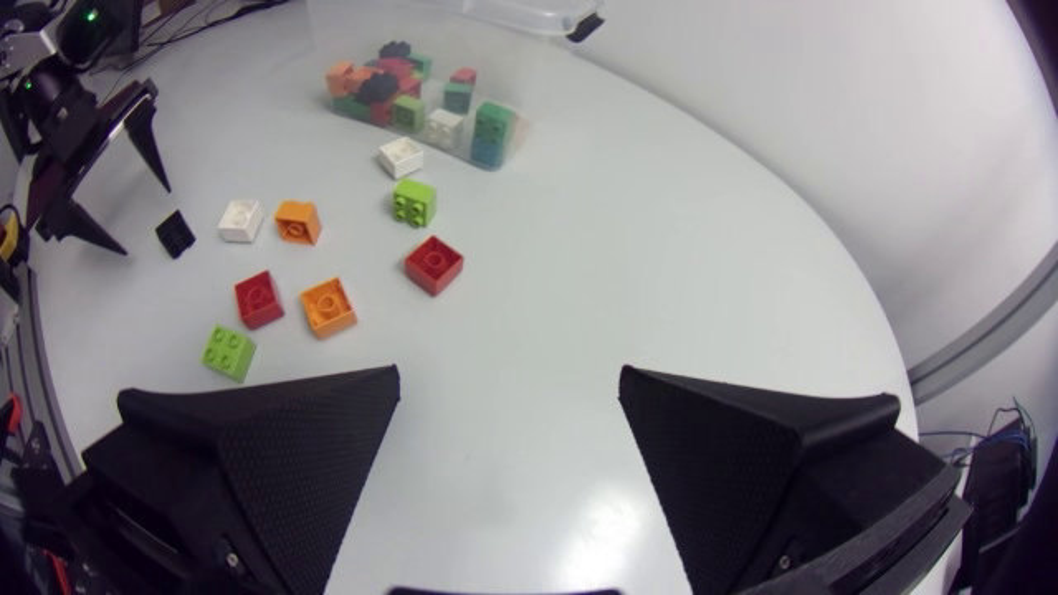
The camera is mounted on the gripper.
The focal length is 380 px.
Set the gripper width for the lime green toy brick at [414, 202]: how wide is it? Just about 0.04m.
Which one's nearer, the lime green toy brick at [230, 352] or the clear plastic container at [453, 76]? The lime green toy brick is closer.
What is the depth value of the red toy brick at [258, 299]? 0.23m, roughly.
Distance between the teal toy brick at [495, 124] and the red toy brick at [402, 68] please About 0.10m, straight-line.
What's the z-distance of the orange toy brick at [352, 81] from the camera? Approximately 0.33m.
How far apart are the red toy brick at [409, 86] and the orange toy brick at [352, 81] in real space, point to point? Roughly 0.08m.
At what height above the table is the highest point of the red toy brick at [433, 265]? It reaches 0.02m.
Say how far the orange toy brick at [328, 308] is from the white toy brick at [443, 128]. approx 0.20m
